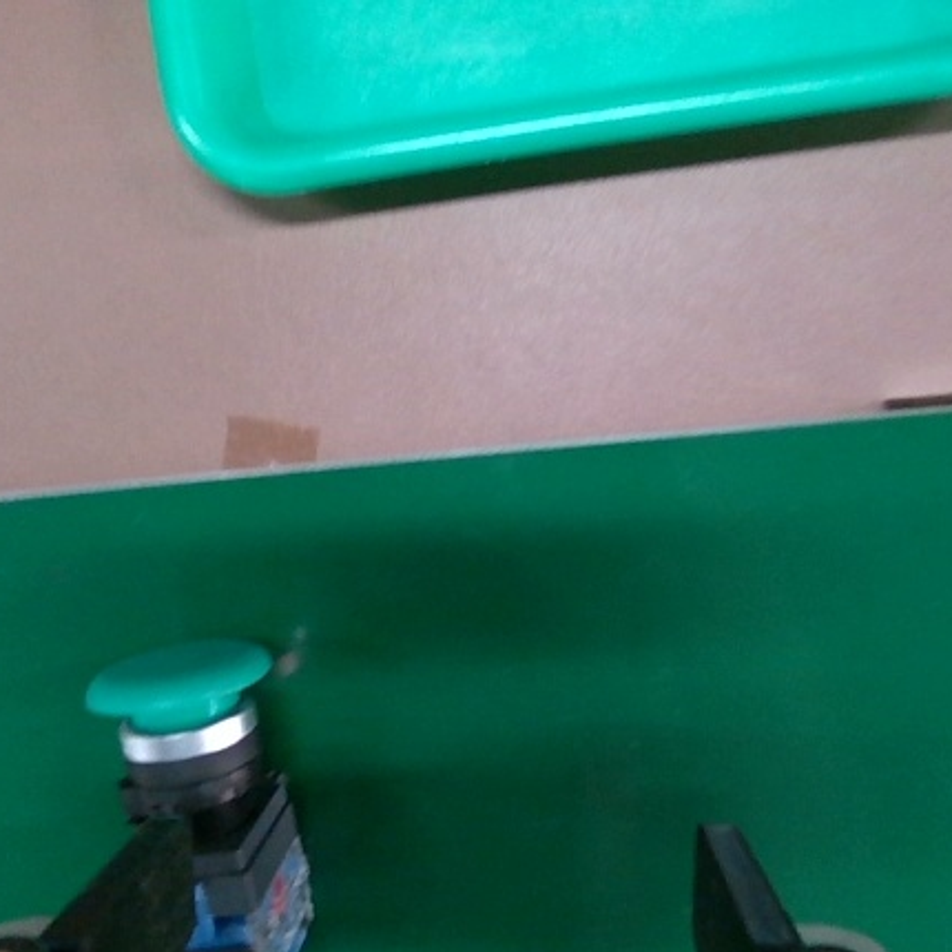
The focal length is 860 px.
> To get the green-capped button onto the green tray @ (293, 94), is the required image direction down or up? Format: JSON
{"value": "up"}
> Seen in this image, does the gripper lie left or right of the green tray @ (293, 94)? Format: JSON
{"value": "right"}
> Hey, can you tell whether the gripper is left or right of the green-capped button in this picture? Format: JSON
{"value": "right"}
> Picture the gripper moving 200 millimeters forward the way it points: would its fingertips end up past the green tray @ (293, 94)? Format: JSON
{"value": true}
